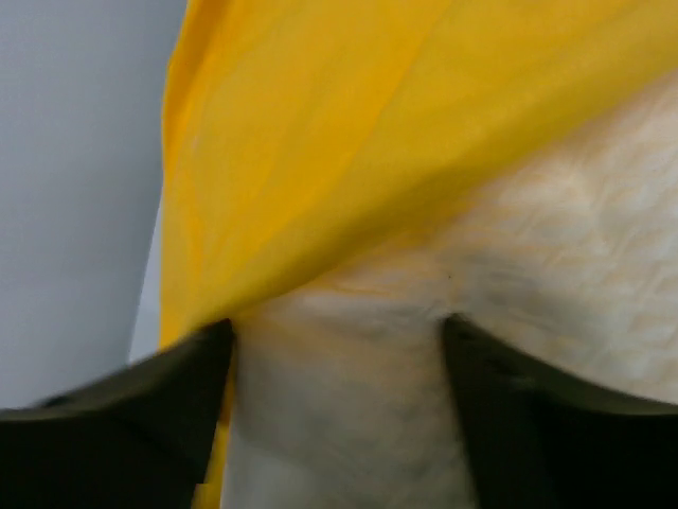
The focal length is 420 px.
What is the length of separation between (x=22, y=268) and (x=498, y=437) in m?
0.530

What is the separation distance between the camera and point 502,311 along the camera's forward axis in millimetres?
131

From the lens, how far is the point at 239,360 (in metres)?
0.138

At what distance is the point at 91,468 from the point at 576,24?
0.532ft

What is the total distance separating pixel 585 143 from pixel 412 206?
0.185 feet

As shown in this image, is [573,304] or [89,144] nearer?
[573,304]

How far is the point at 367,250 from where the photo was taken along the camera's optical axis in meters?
0.140

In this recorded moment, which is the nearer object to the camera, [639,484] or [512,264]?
[639,484]

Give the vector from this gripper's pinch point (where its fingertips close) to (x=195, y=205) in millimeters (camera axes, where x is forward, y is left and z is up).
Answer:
(24, 60, 45)

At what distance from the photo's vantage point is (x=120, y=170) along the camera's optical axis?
51.2 cm

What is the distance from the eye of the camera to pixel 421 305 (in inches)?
5.25

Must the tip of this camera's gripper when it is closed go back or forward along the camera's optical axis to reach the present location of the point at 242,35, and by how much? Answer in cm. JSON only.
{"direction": "forward", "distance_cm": 4.0}

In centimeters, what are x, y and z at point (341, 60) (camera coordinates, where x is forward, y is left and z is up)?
(15.9, 0.1, 7.5)

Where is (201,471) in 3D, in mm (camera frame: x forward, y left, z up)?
(108, 37, -56)

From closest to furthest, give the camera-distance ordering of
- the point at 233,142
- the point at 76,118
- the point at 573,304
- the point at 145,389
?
1. the point at 145,389
2. the point at 573,304
3. the point at 233,142
4. the point at 76,118

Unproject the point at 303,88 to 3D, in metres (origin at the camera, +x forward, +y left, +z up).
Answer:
(0.164, 0.016, 0.067)

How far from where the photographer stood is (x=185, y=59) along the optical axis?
0.654 feet

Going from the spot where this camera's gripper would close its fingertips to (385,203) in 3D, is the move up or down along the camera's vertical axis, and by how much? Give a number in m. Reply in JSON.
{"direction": "up", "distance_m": 0.041}

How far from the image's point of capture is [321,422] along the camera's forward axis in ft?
0.429

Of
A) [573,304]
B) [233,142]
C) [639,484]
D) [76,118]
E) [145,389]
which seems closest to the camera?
[639,484]

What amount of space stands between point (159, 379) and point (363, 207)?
7.7 cm

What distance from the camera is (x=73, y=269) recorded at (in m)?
0.491

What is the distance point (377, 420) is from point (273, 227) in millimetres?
72

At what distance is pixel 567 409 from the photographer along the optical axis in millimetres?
66

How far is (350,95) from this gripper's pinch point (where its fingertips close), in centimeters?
8.3

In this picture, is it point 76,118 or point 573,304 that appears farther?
point 76,118

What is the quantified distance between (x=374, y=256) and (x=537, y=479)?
81mm
